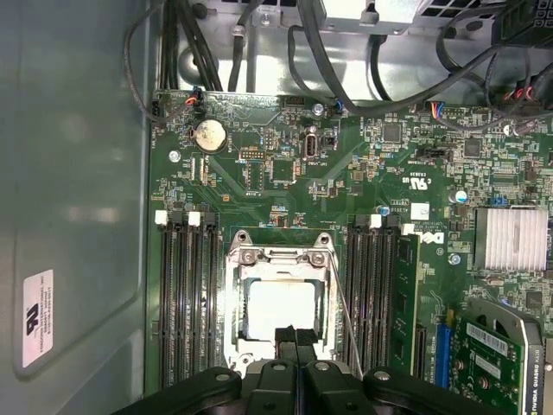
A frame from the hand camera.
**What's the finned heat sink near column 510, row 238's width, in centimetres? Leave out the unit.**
4.4

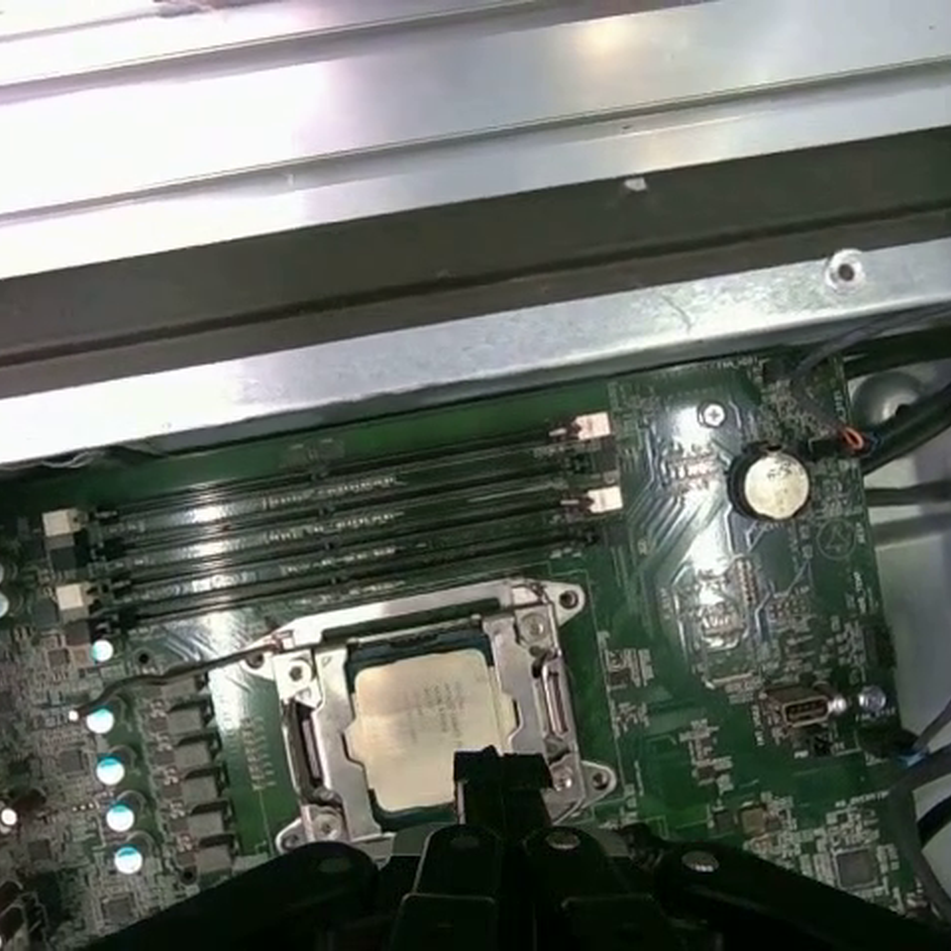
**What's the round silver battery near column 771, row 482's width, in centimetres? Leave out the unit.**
2.5

